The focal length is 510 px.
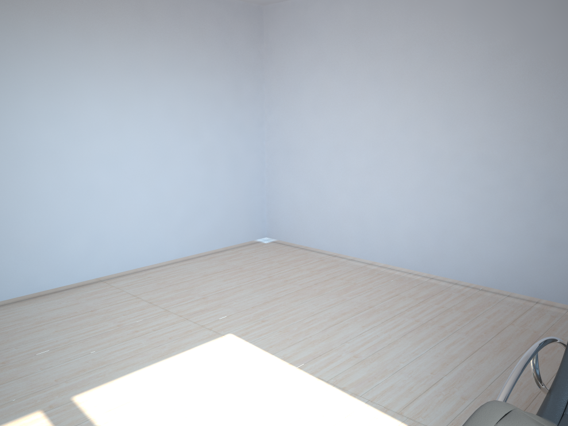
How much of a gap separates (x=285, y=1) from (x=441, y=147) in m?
2.61

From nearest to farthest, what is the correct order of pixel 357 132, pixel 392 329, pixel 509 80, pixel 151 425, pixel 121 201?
pixel 151 425, pixel 392 329, pixel 509 80, pixel 121 201, pixel 357 132

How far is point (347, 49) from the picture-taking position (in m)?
5.45

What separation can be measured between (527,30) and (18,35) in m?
4.24

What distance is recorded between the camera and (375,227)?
5.51 metres

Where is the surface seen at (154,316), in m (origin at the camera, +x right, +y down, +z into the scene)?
(-1.06, 0.85, 4.18)

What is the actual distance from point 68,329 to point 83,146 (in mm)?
1768

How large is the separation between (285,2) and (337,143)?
1800 mm

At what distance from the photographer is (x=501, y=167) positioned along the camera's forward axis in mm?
4498

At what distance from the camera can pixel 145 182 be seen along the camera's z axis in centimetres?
532

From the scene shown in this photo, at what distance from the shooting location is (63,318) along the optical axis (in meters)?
4.15

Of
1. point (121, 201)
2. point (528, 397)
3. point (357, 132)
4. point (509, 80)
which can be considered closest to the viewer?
point (528, 397)

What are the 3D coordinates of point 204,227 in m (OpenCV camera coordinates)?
(-0.93, 0.16, 5.96)

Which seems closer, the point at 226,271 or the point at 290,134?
the point at 226,271

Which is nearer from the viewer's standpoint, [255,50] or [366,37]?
[366,37]

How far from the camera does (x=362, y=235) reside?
565cm

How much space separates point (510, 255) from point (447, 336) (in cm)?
124

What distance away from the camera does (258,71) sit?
6.27m

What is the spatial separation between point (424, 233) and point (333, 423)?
2.82 meters

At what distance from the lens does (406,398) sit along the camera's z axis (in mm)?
2956

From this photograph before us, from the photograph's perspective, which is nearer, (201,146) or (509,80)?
(509,80)

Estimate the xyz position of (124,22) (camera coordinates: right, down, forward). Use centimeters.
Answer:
(-154, -185, 493)

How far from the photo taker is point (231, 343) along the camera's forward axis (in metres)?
3.68
